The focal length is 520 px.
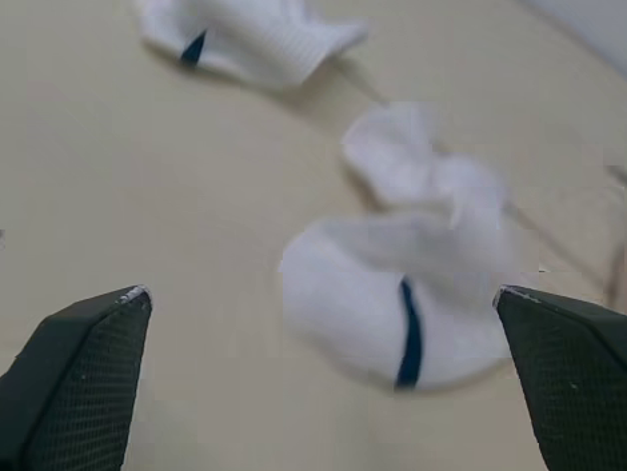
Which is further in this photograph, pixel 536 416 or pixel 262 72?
pixel 262 72

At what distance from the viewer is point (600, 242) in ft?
0.99

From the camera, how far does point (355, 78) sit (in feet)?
0.99

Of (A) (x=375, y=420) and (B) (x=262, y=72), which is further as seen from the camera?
(B) (x=262, y=72)

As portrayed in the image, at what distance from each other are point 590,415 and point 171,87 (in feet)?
0.68

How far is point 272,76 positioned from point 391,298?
0.432 feet

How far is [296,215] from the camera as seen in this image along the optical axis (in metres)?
0.21

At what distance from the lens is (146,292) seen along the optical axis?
0.10 meters

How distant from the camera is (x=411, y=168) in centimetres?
25.8

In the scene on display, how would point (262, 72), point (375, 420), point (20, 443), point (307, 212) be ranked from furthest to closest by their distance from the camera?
1. point (262, 72)
2. point (307, 212)
3. point (375, 420)
4. point (20, 443)

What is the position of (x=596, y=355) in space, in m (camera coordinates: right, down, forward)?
(0.039, 0.017, 0.073)

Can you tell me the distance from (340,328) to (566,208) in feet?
0.63

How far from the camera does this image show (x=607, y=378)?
71mm

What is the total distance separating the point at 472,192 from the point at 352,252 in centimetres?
9.4

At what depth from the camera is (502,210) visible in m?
0.27

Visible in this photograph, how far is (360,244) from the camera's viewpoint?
8.25 inches

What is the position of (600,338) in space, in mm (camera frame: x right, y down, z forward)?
(40, 14, 74)

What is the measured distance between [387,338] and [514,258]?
0.10 m

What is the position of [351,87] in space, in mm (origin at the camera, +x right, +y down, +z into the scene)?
(21, -82, 295)

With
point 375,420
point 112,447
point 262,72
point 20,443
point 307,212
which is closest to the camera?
point 20,443

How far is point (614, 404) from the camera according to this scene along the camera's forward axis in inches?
2.73

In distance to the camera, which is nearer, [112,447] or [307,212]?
[112,447]
